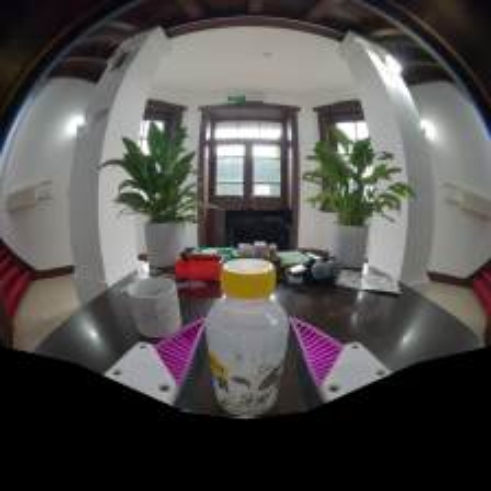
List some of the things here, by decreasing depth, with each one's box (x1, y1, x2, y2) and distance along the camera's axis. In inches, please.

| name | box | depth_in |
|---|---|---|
| wooden door | [199, 103, 298, 248] | 136.8 |
| green potted plant | [302, 125, 416, 267] | 23.8 |
| green potted plant | [101, 123, 217, 267] | 22.3 |
| magazine | [335, 270, 401, 294] | 20.8 |
| red box | [175, 254, 224, 281] | 20.7 |
| black headphones | [305, 256, 342, 283] | 20.1 |
| white speckled cup | [127, 278, 182, 338] | 10.1 |

